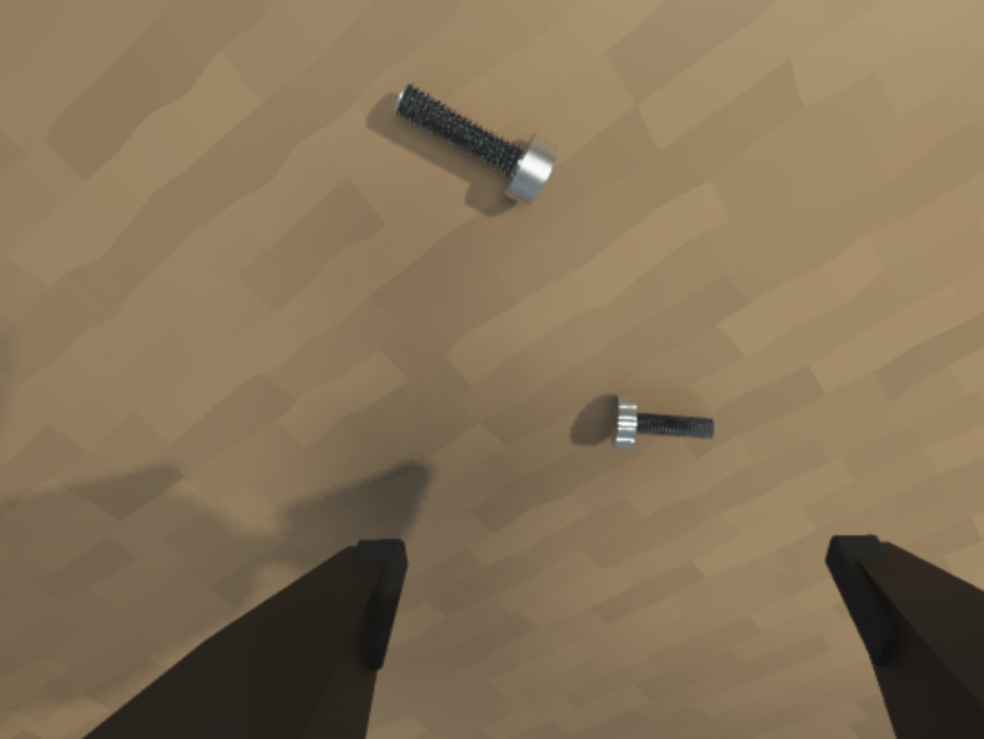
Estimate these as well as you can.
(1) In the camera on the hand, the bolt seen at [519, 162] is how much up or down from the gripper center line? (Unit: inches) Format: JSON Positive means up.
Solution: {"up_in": 1.7}
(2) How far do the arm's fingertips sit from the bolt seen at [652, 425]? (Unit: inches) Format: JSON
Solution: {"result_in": 4.6}
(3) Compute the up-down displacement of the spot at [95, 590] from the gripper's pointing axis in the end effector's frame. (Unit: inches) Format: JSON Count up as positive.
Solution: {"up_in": -5.8}
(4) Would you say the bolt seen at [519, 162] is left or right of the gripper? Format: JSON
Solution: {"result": "left"}
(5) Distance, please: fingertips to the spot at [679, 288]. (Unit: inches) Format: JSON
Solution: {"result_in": 4.7}
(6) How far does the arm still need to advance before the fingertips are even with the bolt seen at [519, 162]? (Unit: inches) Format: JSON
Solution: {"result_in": 4.0}
